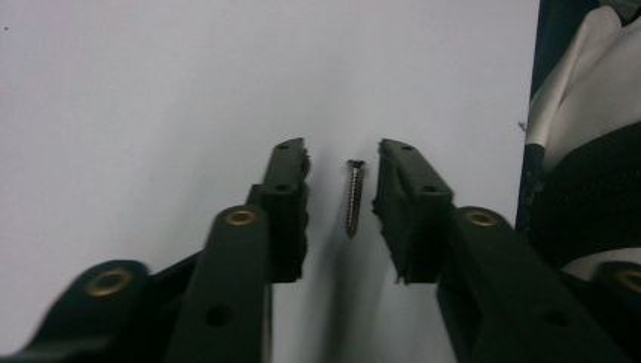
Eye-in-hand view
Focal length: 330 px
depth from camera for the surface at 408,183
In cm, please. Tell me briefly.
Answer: The surface at 408,183 sits 8 cm from the camera.
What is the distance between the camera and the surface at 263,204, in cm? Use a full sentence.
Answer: The distance from the camera to the surface at 263,204 is 8 cm.
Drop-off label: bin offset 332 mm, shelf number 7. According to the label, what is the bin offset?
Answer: The bin offset is 332 mm.
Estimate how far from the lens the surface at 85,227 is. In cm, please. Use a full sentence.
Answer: The camera sees the surface at 85,227 at a depth of 11 cm.
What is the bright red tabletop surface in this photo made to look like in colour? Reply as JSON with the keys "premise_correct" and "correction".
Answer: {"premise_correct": false, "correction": "The surface is white or pale grey, not bright red."}
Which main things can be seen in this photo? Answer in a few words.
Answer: A screw, dark gripper jaws, a pale surface, some fabric
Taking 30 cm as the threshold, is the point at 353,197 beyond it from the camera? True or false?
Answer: false
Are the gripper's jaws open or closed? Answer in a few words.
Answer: Open
